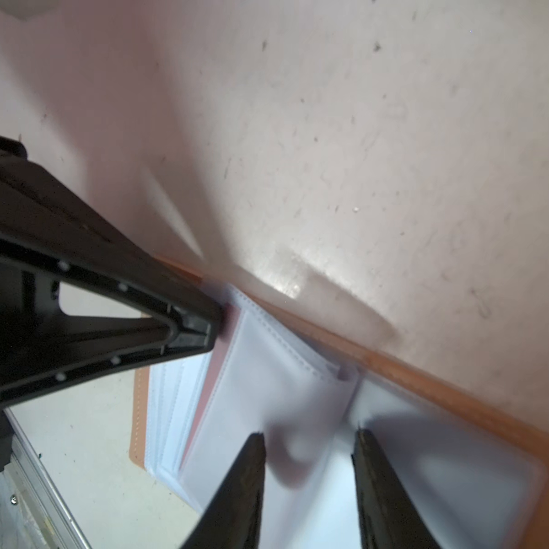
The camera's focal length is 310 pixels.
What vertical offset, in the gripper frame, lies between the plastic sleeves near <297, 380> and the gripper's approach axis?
up 1.2 centimetres
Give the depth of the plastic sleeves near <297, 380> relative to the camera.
10.2 centimetres
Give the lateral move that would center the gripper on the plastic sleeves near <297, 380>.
left 0.4 centimetres
